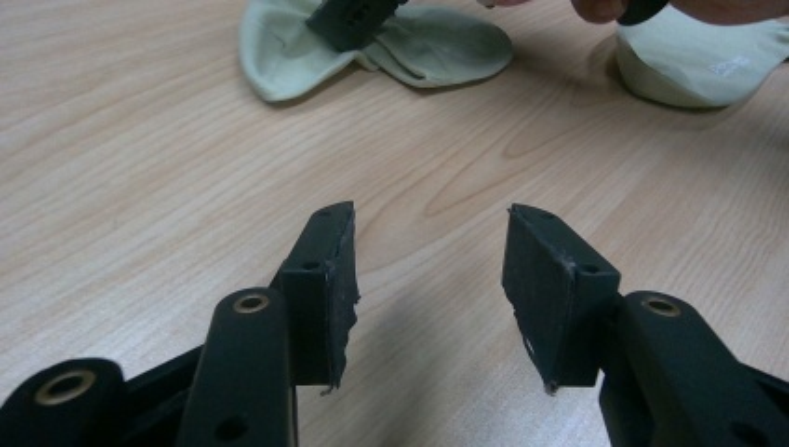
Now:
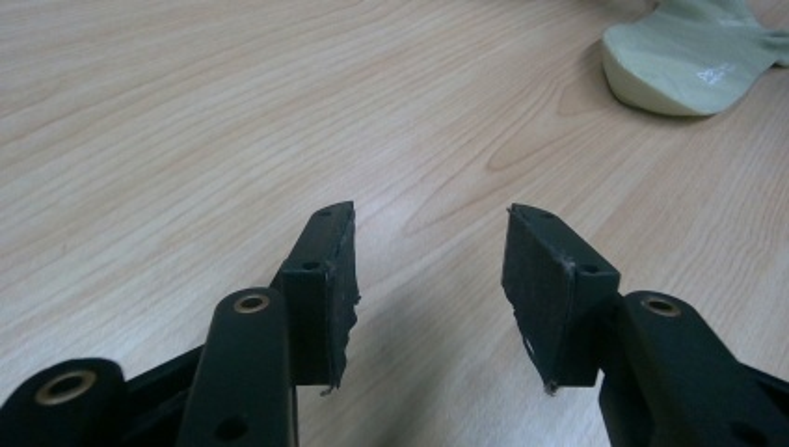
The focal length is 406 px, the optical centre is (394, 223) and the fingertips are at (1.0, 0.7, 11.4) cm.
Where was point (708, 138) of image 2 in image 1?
[719, 129]
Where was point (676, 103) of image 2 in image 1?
[688, 94]
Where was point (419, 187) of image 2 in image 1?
[439, 172]
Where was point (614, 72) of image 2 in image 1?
[627, 65]
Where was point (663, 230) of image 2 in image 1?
[673, 215]
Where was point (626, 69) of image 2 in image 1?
[639, 62]
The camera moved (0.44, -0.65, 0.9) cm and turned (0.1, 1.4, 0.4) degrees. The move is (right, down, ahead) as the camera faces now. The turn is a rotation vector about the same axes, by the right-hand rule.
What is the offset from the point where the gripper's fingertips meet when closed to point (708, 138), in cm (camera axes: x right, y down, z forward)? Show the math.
Same point in image 1: (719, 129)
Lens distortion: small
Without the rotation = (719, 129) rotated by (-0.1, -1.4, -0.4) degrees = (702, 129)
Disparity in y = 129 - 138 = -9 px, too small to triangulate
Depth by eye ~ 20.1 cm
Right of the camera ~ 15.7 cm
Down from the camera ~ -4.3 cm
From the fingertips = (right, down, depth) - fingertips = (15.7, -4.3, 20.1) - (1.0, 0.7, 11.4) = (14.7, -5.0, 8.7) cm
If I closed now, would that point be between the fingertips? no
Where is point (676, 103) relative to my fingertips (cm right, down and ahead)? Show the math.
Same point in image 1: (688, 94)
Lens distortion: small
Without the rotation = (688, 94) rotated by (-0.1, -1.4, -0.4) degrees = (672, 95)
Disparity in y = 95 - 103 = -8 px, too small to triangulate
Depth by eye ~ 19.9 cm
Right of the camera ~ 14.0 cm
Down from the camera ~ -6.0 cm
From the fingertips = (right, down, depth) - fingertips = (14.0, -6.0, 19.9) - (1.0, 0.7, 11.4) = (13.0, -6.7, 8.5) cm
If I closed now, would that point be between the fingertips? no
